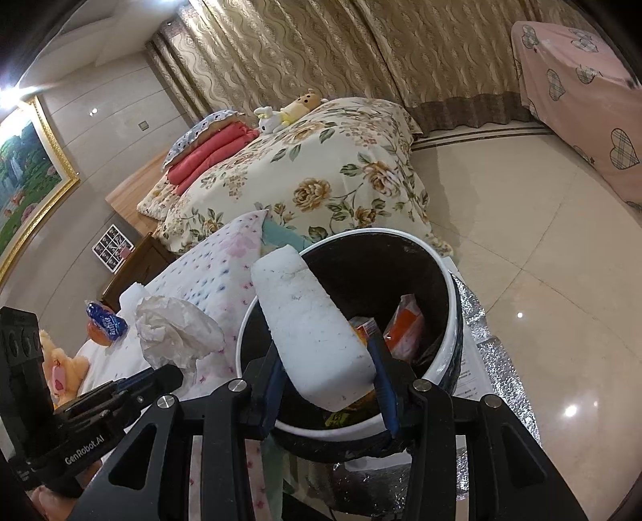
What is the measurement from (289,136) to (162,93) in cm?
203.5

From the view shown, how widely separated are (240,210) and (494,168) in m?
1.235

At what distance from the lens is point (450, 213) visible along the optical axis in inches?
34.41

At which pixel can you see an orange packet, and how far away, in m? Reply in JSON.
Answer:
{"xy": [405, 321], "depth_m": 0.254}

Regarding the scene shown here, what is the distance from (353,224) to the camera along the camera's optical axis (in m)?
0.859

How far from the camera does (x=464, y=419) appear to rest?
0.201 ft

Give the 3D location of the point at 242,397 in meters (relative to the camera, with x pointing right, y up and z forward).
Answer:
(-0.027, -0.040, 0.071)

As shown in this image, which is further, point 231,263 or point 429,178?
point 429,178

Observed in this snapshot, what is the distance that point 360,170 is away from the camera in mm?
717

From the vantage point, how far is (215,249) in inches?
14.01

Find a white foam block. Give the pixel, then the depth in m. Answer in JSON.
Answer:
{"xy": [313, 333], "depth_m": 0.089}

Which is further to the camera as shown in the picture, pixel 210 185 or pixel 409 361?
pixel 210 185

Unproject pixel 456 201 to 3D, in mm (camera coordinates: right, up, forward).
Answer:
(542, 308, 902)

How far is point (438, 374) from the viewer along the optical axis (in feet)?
0.423

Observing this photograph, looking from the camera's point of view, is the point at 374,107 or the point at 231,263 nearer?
the point at 231,263

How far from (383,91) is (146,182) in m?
1.863

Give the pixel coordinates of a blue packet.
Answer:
[106,321]

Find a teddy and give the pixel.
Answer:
[60, 361]

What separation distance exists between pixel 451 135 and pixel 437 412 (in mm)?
1827

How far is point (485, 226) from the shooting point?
750mm

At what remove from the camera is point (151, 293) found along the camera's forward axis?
0.416m
